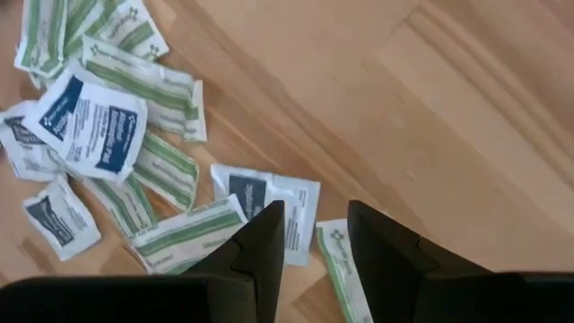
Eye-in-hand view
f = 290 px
If you pan a magnifier downward starting at the photo's top edge, which of the white antiseptic packet at (x=186, y=237) or the green-and-white strip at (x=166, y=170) does it pass over first?
The green-and-white strip.
If I slice the image with a vertical cut through the gripper, which piece, right or left, would not contain the green-and-white strip?
Right.
If this photo were rotated 180 degrees, would the green-and-white strip end up right of centre?
Yes.
